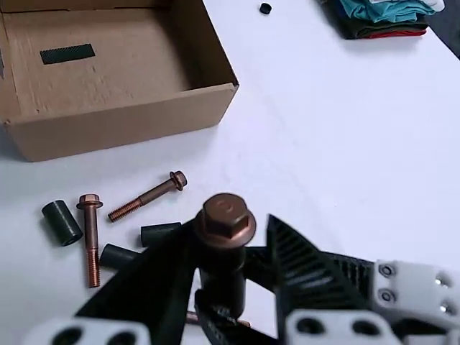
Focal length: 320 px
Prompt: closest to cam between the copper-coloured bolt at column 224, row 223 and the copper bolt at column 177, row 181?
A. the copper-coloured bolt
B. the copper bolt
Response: A

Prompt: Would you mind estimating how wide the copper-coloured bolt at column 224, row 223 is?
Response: 2.0 cm

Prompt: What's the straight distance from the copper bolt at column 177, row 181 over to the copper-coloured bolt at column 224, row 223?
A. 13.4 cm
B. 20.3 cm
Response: B

